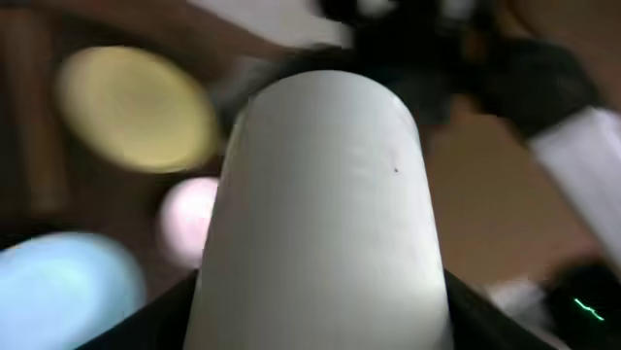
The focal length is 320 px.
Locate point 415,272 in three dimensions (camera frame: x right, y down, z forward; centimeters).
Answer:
(2.4, 2.2, 7.2)

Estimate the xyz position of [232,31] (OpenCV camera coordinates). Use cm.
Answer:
(-16.8, -30.2, 65.8)

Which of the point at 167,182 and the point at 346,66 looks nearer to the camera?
the point at 346,66

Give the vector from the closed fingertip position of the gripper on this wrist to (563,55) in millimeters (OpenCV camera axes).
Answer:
(173, -116, 119)

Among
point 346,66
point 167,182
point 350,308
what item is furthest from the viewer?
point 167,182

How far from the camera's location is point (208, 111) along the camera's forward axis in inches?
19.98

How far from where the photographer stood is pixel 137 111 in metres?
0.412

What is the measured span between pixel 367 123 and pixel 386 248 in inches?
1.47

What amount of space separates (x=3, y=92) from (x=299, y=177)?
0.390 meters

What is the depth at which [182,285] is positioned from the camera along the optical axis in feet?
0.270

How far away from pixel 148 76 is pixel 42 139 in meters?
0.170

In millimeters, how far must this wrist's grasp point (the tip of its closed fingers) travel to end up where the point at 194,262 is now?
343

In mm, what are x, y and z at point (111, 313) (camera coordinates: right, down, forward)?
(-197, 134, 304)

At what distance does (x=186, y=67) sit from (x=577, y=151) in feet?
1.696

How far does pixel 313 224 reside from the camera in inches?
2.83

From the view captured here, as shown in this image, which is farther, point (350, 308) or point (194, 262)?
point (194, 262)

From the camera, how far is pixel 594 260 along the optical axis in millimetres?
350

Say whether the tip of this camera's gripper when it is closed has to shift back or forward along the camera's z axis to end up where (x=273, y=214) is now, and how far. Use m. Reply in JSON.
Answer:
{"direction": "back", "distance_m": 0.020}

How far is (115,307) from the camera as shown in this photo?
0.307 m

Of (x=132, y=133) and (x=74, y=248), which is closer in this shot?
(x=74, y=248)

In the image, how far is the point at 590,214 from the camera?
255 mm

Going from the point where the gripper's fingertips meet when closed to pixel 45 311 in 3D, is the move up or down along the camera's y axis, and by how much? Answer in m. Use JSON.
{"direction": "down", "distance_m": 0.084}

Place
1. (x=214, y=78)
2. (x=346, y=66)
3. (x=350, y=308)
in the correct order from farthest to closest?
1. (x=214, y=78)
2. (x=346, y=66)
3. (x=350, y=308)

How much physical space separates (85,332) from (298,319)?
32.4 cm

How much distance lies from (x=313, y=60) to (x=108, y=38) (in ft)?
1.208

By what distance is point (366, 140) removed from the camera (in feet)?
0.288

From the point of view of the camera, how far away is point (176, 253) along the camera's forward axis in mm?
385
